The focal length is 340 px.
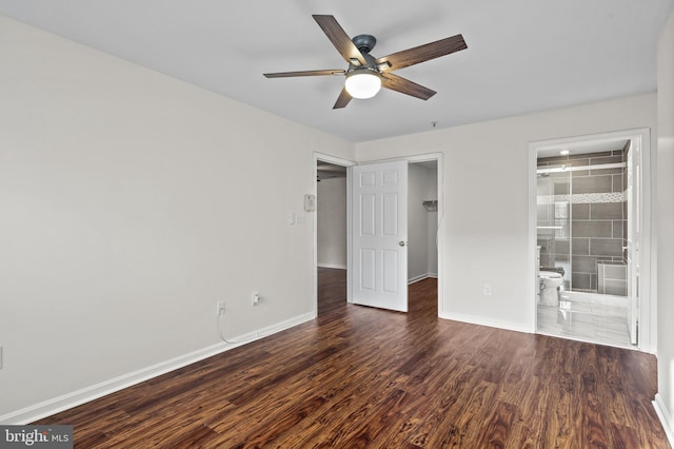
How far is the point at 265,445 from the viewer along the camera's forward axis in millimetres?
1906

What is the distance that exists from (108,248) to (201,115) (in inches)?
54.4

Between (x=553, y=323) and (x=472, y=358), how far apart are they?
1778mm

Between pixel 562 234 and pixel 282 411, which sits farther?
pixel 562 234

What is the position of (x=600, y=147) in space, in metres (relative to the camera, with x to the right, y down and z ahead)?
(4.01, -1.18, 5.17)

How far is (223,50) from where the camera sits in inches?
94.3

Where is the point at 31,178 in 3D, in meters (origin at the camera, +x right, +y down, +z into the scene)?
(-1.91, -0.29, 2.12)

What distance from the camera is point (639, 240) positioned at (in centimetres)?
321

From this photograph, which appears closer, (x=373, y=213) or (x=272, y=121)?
(x=272, y=121)

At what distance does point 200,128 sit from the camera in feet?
10.1

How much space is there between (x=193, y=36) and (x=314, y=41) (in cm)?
79

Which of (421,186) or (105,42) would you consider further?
(421,186)

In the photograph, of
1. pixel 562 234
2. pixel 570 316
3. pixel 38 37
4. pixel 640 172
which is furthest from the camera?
pixel 562 234

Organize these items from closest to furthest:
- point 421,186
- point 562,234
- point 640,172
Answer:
point 640,172 → point 562,234 → point 421,186

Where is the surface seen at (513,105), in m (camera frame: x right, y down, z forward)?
(1.81, -1.22, 3.48)

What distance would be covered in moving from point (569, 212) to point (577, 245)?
562 millimetres

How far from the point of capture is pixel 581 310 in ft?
15.7

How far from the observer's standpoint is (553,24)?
2049 millimetres

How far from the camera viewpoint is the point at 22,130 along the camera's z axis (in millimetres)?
2096

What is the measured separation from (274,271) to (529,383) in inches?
102

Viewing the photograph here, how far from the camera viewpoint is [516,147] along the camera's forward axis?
384cm

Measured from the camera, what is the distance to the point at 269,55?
2.45m

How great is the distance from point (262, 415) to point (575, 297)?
17.8 ft
